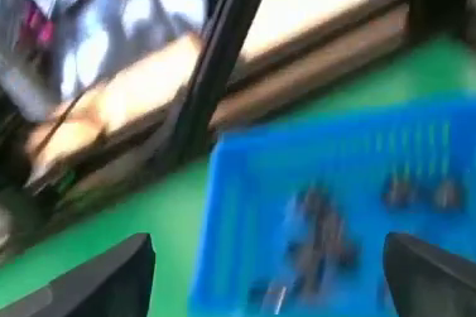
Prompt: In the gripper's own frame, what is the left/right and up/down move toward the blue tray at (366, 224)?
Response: right: 64 mm, down: 43 mm

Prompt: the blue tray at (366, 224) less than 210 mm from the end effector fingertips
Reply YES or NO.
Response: YES

